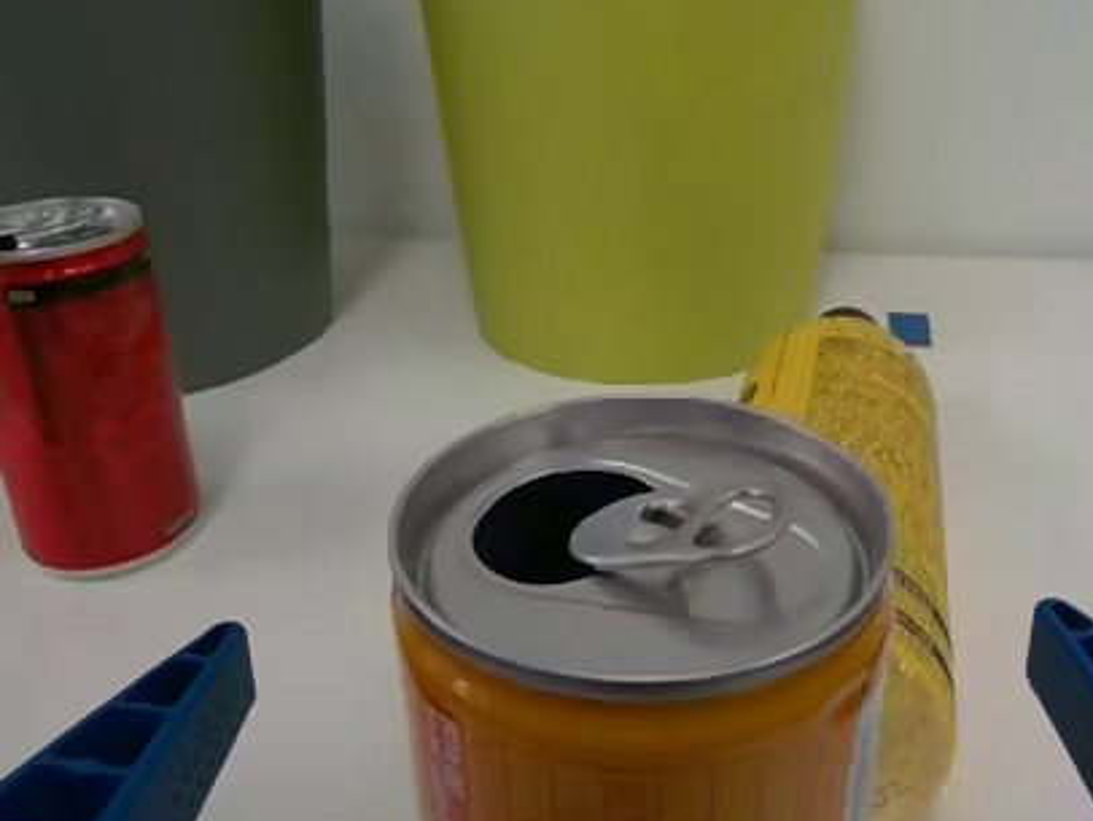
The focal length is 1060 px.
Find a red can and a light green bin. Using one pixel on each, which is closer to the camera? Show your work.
Red can: at (90, 383), depth ≈ 29.5 cm
Light green bin: at (639, 52), depth ≈ 37.1 cm
Depths: 29.5 < 37.1
Closer to the camera: red can
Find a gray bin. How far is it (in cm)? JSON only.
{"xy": [162, 52], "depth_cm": 37.0}
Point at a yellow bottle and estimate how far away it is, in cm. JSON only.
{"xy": [911, 483], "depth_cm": 25.9}
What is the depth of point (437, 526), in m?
0.11
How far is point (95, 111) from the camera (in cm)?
36.6
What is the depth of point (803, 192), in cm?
42.9
